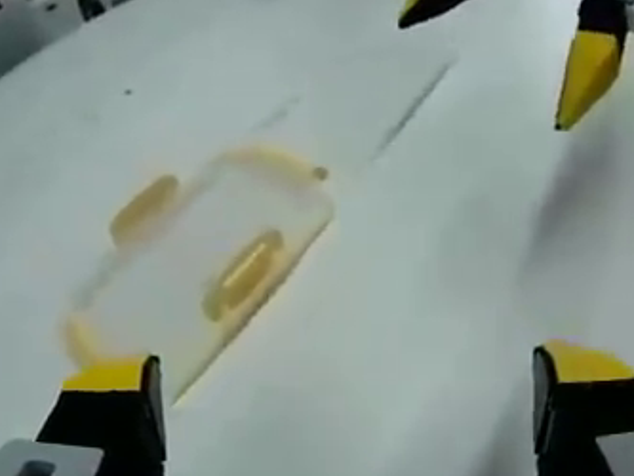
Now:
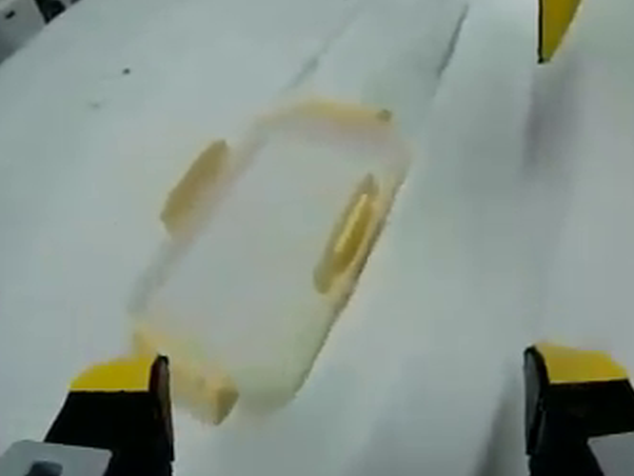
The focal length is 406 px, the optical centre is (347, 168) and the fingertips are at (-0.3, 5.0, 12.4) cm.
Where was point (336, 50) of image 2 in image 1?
[307, 101]
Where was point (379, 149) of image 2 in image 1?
[308, 202]
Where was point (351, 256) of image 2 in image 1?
[246, 292]
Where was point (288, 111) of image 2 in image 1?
[246, 153]
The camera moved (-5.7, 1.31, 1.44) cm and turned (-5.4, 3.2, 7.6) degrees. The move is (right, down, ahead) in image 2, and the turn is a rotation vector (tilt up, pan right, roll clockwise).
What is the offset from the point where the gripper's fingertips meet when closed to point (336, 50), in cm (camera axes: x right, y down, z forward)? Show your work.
Match in image 1: (307, 101)
Lens distortion: small
Corrected for the turn = (307, 101) rotated by (5.4, -3.2, -7.6) degrees = (272, 68)
Parallax in x = 272 − 336 = -64 px
Pixels from centre = 272 − 347 = -75 px
Depth = (focal length × move right − pixels from centre × move ahead) ÷ parallax = (406 × (-5.7) − (-75) × 1.44) ÷ (-64) = (-2314.2 − (-108)) ÷ (-64) = -2206.2 ÷ (-64) = 34.5 cm
Right of the camera ≈ -1.0 cm
Down from the camera ≈ -10.3 cm
Offset = (right, down, depth) − fingertips = (-1.0, -10.3, 34.5) − (-0.3, 5.0, 12.4) = (-0.7, -15.3, 22.1) cm
Between the fingers? no
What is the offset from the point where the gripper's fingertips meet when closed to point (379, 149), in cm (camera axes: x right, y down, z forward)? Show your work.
Match in image 1: (308, 202)
Lens distortion: small
Corrected for the turn = (308, 202) rotated by (5.4, -3.2, -7.6) degrees = (288, 170)
Parallax in x = 288 − 379 = -91 px
Pixels from centre = 288 − 347 = -59 px
Depth = (focal length × move right − pixels from centre × move ahead) ÷ parallax = (406 × (-5.7) − (-59) × 1.44) ÷ (-91) = (-2314.2 − (-84.96)) ÷ (-91) = -2229.24 ÷ (-91) = 24.5 cm
Right of the camera = (x − centre x) × depth ÷ focal length = (379 − 347) × 24.5 ÷ 406 = 1.9 cm
Down from the camera = (y − centre y) × depth ÷ focal length = (149 − 168) × 24.5 ÷ 406 = -1.1 cm
Offset = (right, down, depth) − fingertips = (1.9, -1.1, 24.5) − (-0.3, 5.0, 12.4) = (2.2, -6.1, 12.1) cm
Between the fingers? no
